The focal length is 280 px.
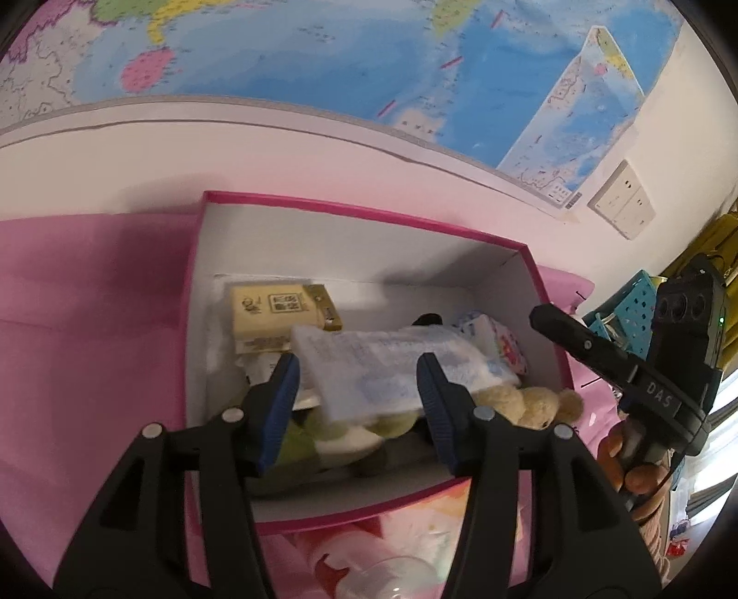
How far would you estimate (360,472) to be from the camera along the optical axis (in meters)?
0.18

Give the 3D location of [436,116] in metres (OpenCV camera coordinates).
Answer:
(0.055, -0.120, 0.165)

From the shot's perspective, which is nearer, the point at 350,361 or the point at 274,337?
the point at 350,361

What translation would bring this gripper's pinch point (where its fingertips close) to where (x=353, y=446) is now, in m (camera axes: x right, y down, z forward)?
(-0.002, 0.056, 0.015)

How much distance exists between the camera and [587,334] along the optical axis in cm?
12.2

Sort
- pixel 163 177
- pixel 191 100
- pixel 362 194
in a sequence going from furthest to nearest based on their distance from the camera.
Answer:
pixel 362 194 > pixel 163 177 > pixel 191 100

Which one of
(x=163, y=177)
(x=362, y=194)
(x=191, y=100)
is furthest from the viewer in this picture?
(x=362, y=194)

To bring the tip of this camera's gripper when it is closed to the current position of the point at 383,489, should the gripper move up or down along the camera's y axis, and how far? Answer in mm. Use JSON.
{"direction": "down", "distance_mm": 79}

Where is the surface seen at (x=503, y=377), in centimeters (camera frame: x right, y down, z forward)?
(9.9, 5.9, 16.7)

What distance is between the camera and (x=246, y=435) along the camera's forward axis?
0.07m

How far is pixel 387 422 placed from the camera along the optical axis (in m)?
0.14

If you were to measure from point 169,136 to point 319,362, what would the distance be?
0.18 meters

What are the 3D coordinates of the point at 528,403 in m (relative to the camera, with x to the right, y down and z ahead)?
(0.113, 0.076, 0.152)

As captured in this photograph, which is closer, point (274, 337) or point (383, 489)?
point (383, 489)

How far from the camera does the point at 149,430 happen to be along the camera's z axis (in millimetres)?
59

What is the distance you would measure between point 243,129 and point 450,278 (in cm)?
23.6

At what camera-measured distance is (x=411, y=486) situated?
0.13 metres

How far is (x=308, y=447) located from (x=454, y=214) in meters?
0.23

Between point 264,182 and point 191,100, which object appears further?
point 264,182

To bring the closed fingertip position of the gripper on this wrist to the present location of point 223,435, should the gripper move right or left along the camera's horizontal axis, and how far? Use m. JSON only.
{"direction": "left", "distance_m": 0.037}

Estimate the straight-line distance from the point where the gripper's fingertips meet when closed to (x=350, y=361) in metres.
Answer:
0.01

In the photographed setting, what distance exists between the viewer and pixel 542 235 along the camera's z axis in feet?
1.00

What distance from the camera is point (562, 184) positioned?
9.13 inches

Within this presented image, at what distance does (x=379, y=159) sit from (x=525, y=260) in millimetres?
173

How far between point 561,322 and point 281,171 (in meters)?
0.21

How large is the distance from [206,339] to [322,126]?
0.17m

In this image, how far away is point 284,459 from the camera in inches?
5.06
